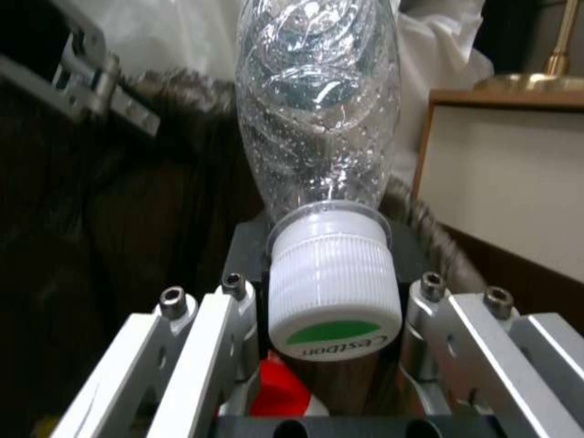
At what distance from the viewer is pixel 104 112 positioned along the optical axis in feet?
0.522

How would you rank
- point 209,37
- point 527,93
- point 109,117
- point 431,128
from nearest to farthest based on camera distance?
point 109,117, point 209,37, point 527,93, point 431,128

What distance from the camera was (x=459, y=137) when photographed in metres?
0.456

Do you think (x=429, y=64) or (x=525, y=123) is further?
(x=429, y=64)

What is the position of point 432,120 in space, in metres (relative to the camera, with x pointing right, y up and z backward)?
(0.241, 0.127, -0.501)

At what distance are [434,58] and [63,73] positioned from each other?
1.753 ft

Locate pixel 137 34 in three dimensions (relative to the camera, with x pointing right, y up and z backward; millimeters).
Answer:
(-132, 119, -252)

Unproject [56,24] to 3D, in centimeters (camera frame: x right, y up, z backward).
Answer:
(-11.3, 7.0, -14.1)

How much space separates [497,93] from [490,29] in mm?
329

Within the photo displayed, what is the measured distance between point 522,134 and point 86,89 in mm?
461

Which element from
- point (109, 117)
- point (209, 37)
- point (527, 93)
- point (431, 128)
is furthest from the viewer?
point (431, 128)

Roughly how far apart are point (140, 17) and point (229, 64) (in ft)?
0.263

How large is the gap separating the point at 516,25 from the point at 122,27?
0.739 metres

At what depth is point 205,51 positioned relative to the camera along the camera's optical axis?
27.8 cm

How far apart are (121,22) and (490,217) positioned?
1.555 feet

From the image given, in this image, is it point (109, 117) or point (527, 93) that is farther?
point (527, 93)

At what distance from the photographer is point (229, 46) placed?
0.941 feet

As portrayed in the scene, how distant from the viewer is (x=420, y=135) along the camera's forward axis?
52.4 centimetres

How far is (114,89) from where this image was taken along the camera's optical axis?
0.162 m

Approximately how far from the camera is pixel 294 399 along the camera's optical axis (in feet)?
0.764

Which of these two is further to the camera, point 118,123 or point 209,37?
point 209,37

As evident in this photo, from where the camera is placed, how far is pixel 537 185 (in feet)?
1.187

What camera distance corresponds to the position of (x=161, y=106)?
191mm
